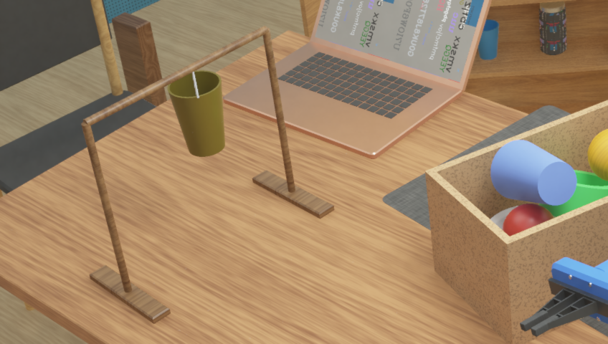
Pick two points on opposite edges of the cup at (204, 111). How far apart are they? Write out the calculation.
Real size ≈ 6.7 cm
Opposite edges: (178, 121), (222, 106)
Apparent size = √((222 - 178)² + (121 - 106)²) = 46 px
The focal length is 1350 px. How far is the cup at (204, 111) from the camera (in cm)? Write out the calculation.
Depth = focal length · real size / apparent size = 1350 · 6.7 / 46 = 196.6 cm
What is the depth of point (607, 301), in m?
1.439
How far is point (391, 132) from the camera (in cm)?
219.6
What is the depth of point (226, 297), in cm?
191.0
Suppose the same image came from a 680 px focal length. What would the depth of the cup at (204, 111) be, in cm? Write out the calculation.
Depth = focal length · real size / apparent size = 680 · 6.7 / 46 = 99.0 cm
